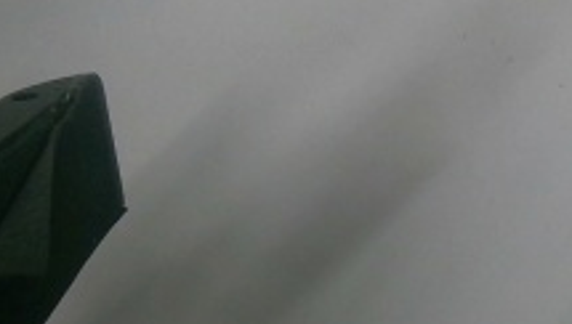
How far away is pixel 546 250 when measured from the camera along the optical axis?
0.147 metres

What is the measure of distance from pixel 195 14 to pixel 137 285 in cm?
6.0

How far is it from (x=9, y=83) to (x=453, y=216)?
0.102 meters

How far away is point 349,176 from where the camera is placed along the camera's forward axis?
13.6cm

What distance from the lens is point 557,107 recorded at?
142 millimetres

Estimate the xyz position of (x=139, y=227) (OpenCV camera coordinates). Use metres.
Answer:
(-0.030, 0.014, 0.131)

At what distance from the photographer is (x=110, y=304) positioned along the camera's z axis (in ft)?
0.433

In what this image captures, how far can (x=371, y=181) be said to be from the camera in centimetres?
13.7

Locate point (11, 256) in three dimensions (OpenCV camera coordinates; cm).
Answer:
(-2.9, 1.0, 6.9)

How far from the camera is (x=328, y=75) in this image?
13.2 centimetres

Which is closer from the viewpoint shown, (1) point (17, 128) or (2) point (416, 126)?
(1) point (17, 128)

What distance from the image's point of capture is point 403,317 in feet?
0.469

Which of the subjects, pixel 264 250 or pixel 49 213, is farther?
pixel 264 250

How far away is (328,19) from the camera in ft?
0.427

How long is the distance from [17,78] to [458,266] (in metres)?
0.108

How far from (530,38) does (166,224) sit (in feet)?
0.322

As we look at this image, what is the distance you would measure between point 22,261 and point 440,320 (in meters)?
0.105

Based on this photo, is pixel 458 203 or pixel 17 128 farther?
pixel 458 203

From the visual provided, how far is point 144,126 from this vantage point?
5.03 inches

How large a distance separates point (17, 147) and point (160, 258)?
0.220 ft

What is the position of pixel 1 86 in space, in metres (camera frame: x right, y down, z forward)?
(-0.055, -0.015, 0.123)
